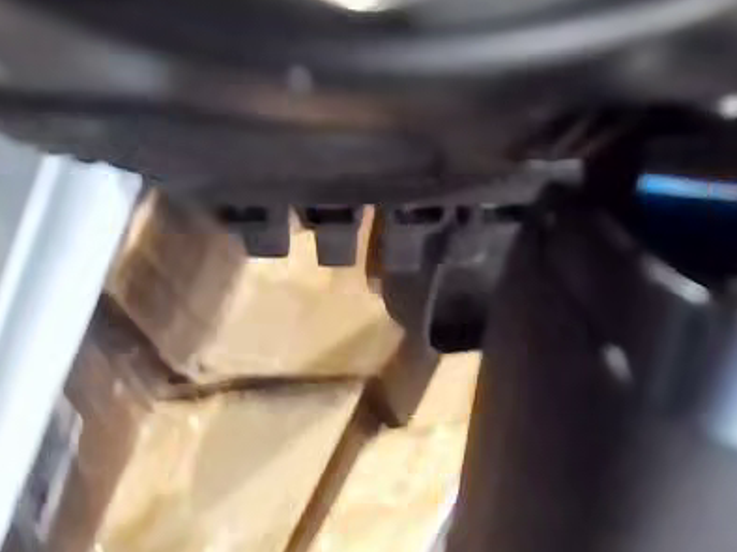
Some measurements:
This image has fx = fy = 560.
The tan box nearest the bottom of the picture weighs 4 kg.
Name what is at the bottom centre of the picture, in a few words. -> Tan, cardboard-like boxes
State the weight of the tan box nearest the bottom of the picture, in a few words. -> 4 kg
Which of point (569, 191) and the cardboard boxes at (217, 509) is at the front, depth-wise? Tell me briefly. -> Point (569, 191), by the look of it.
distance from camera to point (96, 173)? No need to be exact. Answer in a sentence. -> I'd estimate 14 centimeters.
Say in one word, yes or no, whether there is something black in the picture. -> Yes
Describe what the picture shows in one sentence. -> A blurry close-up shows dark gripper-like parts across the top and right, with tan, box-like objects below them and a pale strip along the left edge.
